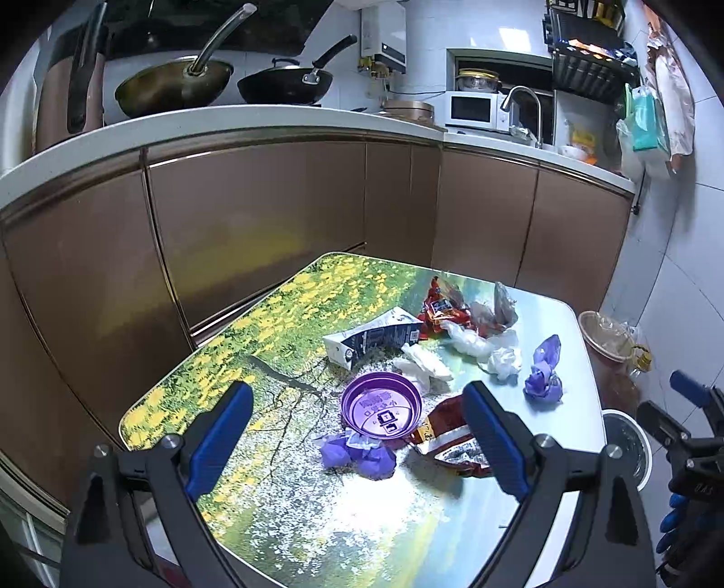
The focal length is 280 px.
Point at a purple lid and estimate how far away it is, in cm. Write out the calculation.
Location: (380, 403)
Endpoints: (340, 405), (421, 405)
Apparent span = 421 − 340 = 81 px
Actual span ≈ 8.6 cm
Distance = focal length × actual span / apparent span = 280 × 8.6 / 81 = 29.7 cm
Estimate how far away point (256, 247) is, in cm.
52.0
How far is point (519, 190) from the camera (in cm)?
95.7
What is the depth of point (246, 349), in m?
0.377
